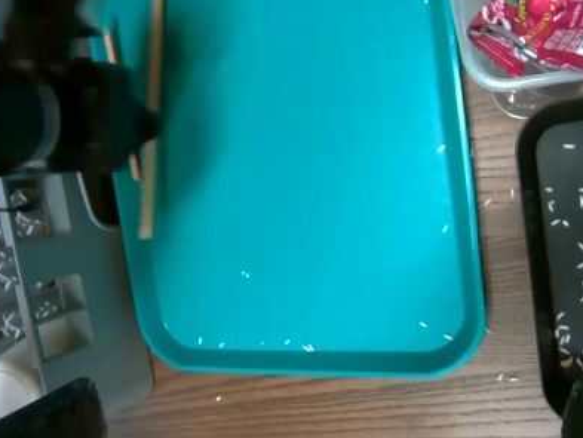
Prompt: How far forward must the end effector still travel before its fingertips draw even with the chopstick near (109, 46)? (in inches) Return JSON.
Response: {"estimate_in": 14.3}

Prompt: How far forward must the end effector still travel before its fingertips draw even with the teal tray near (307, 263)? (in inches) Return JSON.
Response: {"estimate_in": 10.1}

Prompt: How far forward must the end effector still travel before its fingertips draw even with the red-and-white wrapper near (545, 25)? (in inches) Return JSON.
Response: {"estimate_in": 6.3}

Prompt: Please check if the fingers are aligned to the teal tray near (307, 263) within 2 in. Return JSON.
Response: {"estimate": false}

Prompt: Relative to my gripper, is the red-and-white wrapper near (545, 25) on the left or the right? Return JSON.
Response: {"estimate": "right"}

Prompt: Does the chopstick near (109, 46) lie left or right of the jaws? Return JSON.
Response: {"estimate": "left"}

